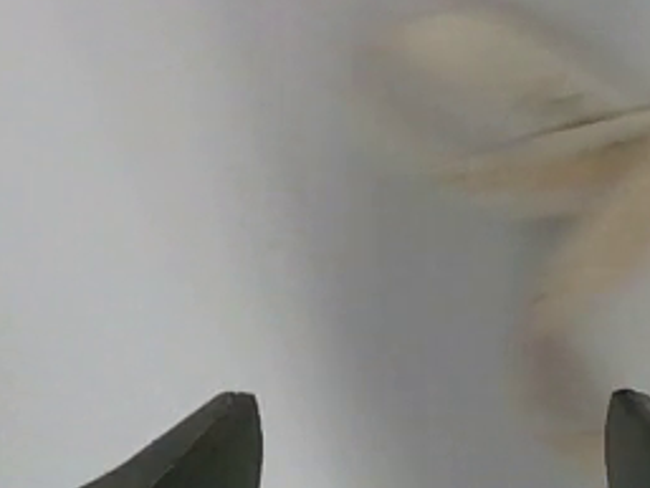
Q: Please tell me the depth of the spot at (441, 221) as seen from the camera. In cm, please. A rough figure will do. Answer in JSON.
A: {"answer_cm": 31}
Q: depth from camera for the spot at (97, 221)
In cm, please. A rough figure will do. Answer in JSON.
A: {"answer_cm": 37}
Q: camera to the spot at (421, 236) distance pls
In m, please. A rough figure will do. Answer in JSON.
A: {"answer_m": 0.31}
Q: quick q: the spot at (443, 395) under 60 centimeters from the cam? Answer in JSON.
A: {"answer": true}
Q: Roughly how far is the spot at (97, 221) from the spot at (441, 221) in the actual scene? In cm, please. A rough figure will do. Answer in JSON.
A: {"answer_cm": 13}
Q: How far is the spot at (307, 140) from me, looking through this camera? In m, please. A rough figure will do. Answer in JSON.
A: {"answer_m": 0.33}
